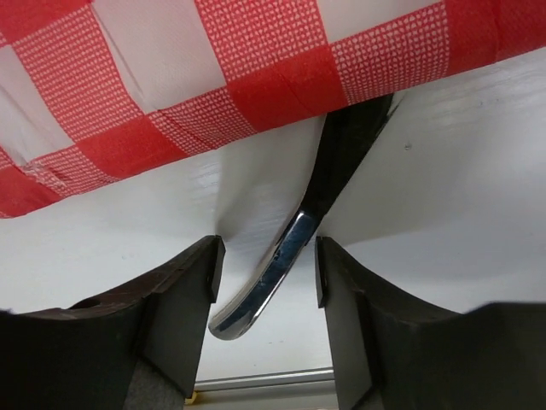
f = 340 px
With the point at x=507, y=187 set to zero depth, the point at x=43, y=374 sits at -7.8 centimetres.
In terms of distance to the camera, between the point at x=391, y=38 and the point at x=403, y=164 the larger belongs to the point at x=403, y=164.
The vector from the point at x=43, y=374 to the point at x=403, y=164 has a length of 11.5 centimetres.
